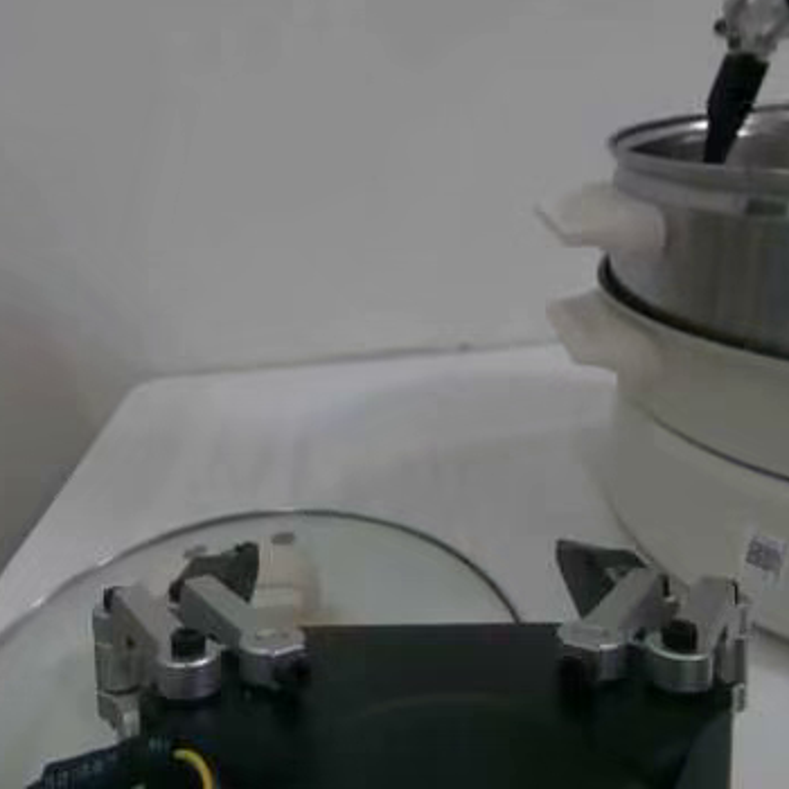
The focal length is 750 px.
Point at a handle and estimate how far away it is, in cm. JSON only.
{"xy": [598, 217], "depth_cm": 34.6}
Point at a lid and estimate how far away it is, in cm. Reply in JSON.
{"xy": [352, 569], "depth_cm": 42.0}
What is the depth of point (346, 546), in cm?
44.0
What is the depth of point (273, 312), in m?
0.712
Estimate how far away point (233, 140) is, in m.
0.649
